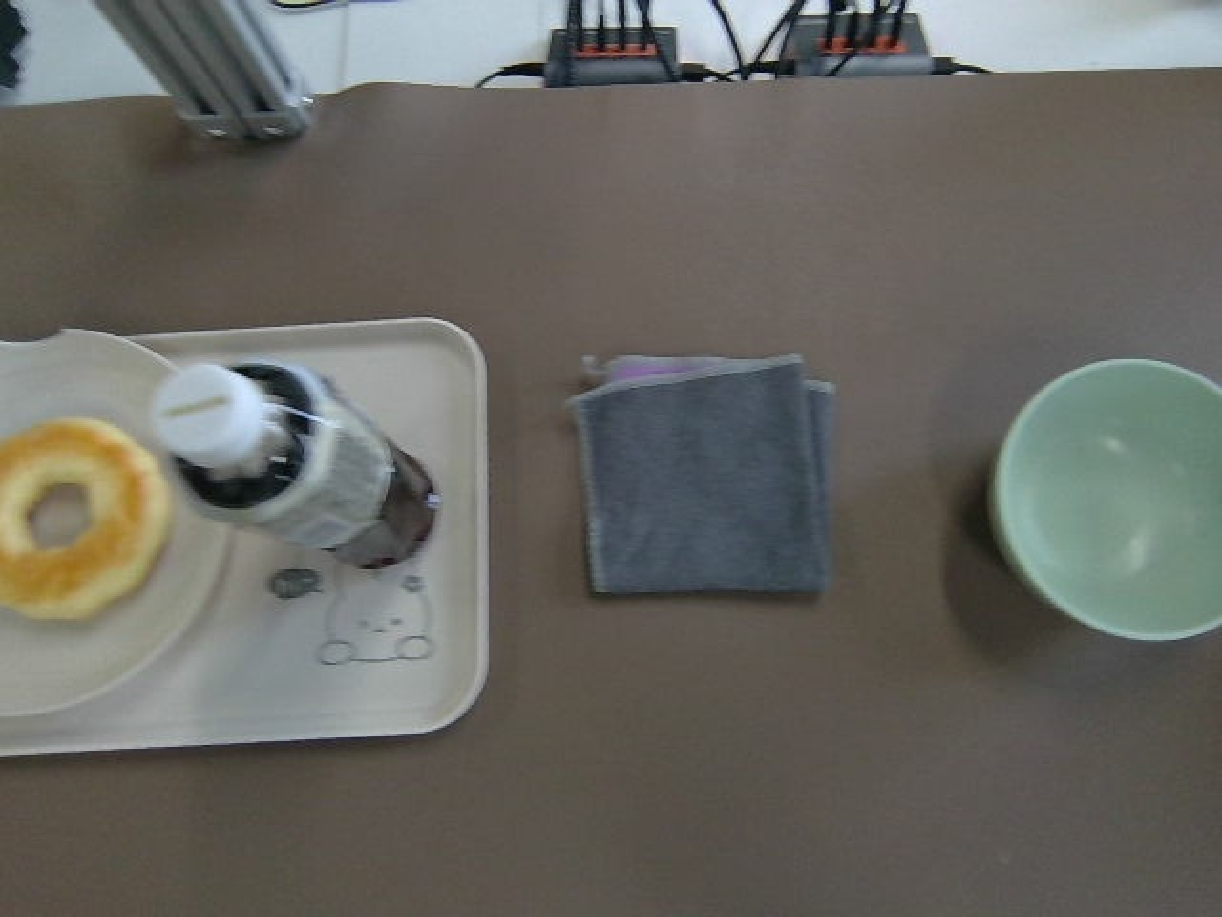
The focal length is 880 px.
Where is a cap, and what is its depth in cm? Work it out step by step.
Location: (210, 409)
Opposite edges: (153, 415), (264, 415)
Apparent size = 264 − 153 = 111 px
Real size ≈ 3.8 cm
Distance from the camera = focal length × real size / apparent size = 880 × 3.8 / 111 = 30.1 cm
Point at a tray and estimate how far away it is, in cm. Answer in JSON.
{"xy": [308, 648], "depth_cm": 46.7}
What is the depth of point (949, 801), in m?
0.44
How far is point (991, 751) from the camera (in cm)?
44.6
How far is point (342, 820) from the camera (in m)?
0.45
